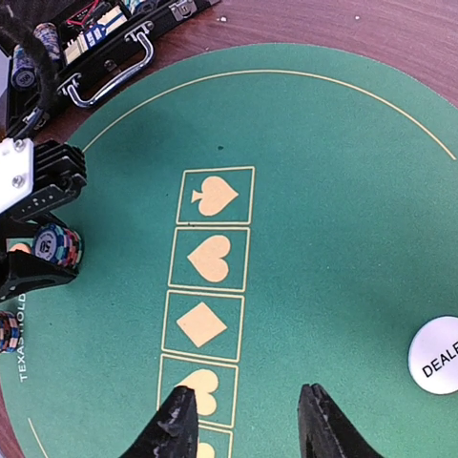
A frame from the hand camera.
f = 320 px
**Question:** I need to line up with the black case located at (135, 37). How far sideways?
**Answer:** 4.5 inches left

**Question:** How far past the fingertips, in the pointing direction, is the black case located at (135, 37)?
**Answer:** 11.1 inches

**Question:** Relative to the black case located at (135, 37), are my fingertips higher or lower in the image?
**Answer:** lower

